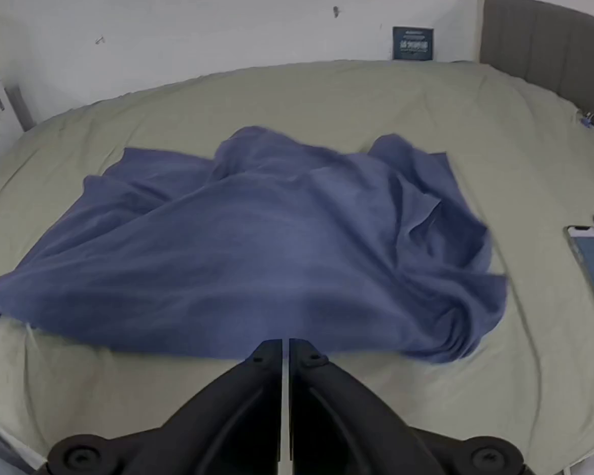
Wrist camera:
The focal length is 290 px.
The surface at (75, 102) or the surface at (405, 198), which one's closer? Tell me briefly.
Looks like the surface at (405, 198).
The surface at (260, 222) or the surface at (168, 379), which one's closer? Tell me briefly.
Looks like the surface at (168, 379).
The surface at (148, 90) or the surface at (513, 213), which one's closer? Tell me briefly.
Looks like the surface at (513, 213).
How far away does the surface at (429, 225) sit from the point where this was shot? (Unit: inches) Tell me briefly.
11.1 inches.
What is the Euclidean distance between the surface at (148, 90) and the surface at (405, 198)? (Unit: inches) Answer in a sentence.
The distance is about 41.1 inches.
